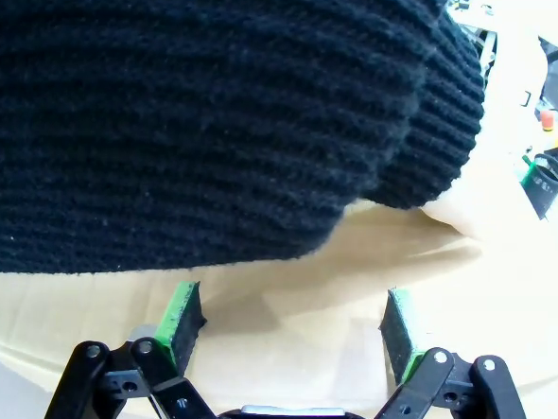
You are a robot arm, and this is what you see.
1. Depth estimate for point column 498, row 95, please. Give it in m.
0.532
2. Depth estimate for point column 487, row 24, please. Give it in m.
1.252
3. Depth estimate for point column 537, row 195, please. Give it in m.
0.499
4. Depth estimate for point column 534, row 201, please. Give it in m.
0.508
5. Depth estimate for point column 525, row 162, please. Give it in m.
0.564
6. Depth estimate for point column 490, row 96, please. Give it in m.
0.555
